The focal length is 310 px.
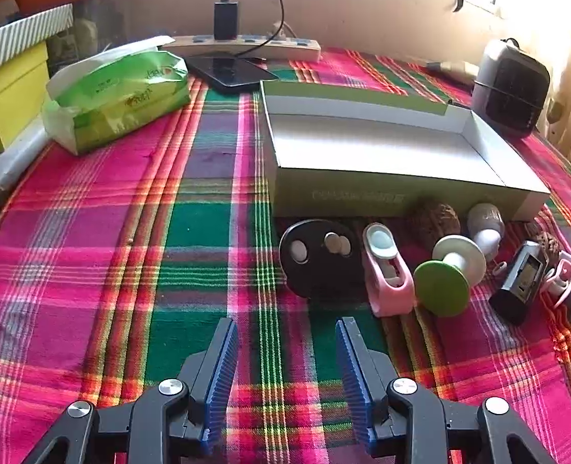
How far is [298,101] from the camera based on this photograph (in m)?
0.281

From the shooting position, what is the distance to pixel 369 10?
523 millimetres

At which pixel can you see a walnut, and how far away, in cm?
(436, 220), 17.2 cm

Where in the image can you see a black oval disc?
(319, 257)

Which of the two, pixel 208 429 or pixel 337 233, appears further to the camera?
pixel 337 233

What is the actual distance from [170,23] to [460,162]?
57.8 cm

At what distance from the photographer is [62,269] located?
147 mm

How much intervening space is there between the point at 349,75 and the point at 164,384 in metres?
0.467

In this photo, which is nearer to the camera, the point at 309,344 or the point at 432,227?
the point at 309,344

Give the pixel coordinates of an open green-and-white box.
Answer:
[383, 144]

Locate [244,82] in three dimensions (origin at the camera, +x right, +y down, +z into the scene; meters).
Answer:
(-0.046, -0.169, 0.325)

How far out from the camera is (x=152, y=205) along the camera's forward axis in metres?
0.189

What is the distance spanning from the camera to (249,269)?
0.163 m

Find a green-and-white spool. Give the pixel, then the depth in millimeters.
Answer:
(449, 277), 136 millimeters

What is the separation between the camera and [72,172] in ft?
0.680

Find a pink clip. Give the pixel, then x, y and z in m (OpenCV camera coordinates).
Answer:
(386, 272), at (0.049, 0.020, 0.148)

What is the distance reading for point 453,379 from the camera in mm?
126

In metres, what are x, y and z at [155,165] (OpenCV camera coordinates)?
(-0.097, -0.051, 0.219)

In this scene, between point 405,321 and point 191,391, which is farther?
point 405,321

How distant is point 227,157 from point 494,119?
1.235ft

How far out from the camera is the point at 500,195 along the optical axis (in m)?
0.194

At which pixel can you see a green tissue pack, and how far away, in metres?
(117,96), 0.231 metres

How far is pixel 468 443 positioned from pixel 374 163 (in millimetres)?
217
